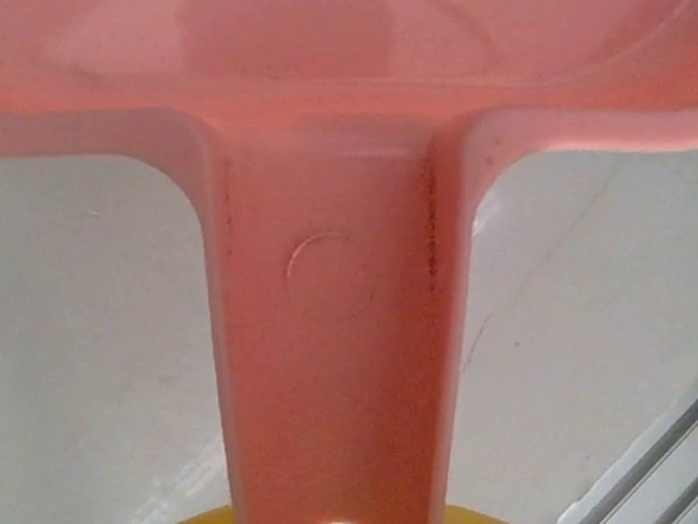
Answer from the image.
From where this photo was taken, how far away is point <631, 129>? -> approx. 64 millimetres
Please report the distance between the lens and point <595, 360>. -> approx. 244 millimetres
Which sits in front relative to the camera, point <147, 46> or point <142, 322>? -> point <147, 46>
Estimate, in the real 3D scene, the distance from point <142, 322> to point <595, 360>. -> approx. 161 millimetres
